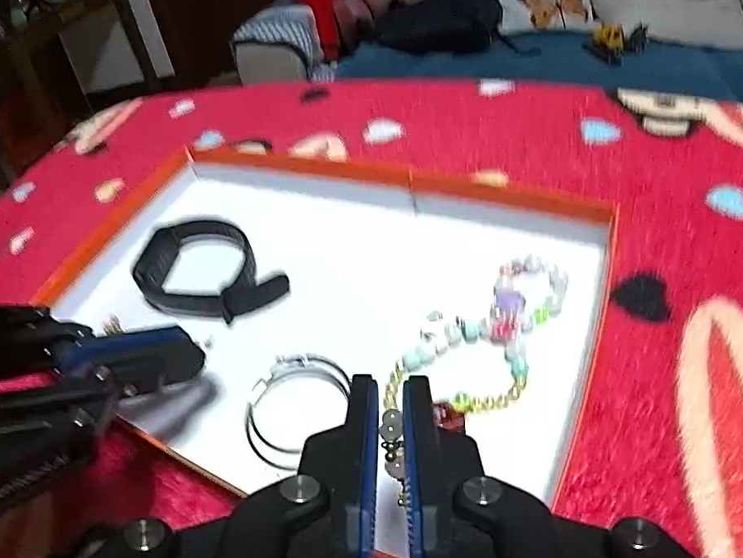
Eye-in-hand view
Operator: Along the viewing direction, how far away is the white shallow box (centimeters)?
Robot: Maybe 28.1 cm.
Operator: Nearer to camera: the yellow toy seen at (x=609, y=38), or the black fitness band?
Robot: That would be the black fitness band.
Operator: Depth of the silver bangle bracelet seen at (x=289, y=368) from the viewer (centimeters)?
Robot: The silver bangle bracelet seen at (x=289, y=368) sits about 23.3 cm away.
